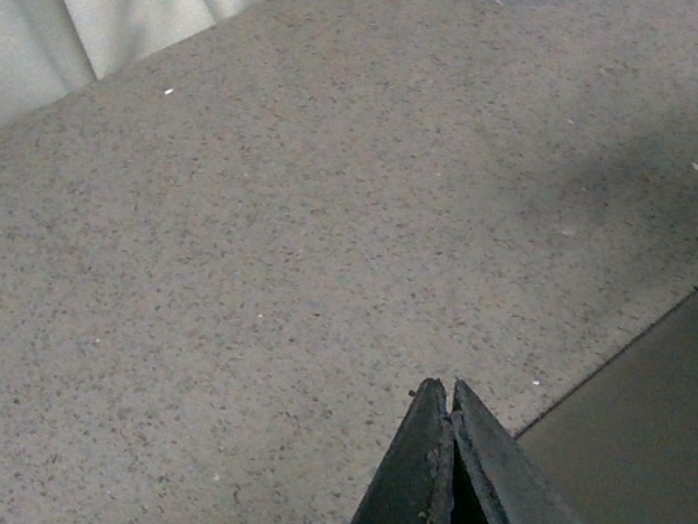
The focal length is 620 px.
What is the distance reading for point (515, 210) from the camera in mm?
354

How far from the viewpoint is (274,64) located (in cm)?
44.1

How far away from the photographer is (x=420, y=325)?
318mm

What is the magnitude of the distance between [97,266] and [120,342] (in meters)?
0.054

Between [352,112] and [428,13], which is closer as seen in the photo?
[352,112]

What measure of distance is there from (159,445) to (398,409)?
0.377ft

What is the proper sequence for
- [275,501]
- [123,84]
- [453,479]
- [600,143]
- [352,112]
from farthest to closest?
[123,84] > [352,112] > [600,143] > [275,501] > [453,479]

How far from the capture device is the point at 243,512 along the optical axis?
0.273m

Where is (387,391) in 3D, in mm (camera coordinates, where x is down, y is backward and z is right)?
(63, -299, 19)

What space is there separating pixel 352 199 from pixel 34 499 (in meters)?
0.222

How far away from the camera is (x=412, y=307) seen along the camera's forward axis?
324mm

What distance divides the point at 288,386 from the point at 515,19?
12.36 inches

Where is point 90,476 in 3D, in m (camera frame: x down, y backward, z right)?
(0.100, -0.289, -0.120)

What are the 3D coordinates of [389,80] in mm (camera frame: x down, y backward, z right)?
(-123, -423, 28)

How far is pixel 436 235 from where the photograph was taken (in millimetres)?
349

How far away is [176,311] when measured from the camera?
0.334 metres

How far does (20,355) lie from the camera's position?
0.328m

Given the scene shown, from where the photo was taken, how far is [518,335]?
12.21 inches

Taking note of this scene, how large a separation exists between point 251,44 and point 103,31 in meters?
0.098

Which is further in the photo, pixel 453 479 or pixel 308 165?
pixel 308 165

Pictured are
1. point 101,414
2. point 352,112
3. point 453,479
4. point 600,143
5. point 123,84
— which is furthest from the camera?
point 123,84

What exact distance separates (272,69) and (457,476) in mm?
399
